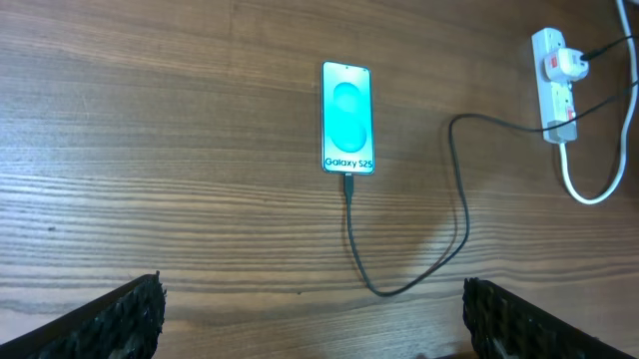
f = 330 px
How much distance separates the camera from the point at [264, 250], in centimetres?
35.9cm

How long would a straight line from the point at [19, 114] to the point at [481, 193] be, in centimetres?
56.0cm

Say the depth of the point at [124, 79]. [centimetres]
33.5cm

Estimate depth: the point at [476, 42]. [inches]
20.9in

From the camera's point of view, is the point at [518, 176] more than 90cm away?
no

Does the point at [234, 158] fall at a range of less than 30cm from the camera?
no

